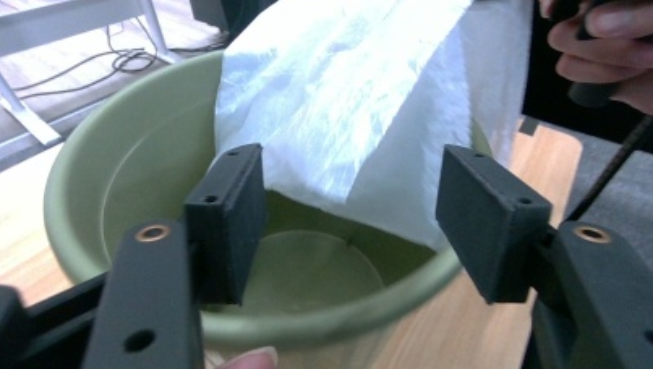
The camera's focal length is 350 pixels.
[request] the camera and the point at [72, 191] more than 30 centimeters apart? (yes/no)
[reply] No.
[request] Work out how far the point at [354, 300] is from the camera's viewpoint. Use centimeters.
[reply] 32.6
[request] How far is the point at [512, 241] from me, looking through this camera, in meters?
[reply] 0.079
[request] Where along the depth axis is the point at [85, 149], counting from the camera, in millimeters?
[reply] 180
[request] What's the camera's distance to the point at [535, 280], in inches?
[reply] 3.1
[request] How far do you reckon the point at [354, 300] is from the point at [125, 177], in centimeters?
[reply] 21.7
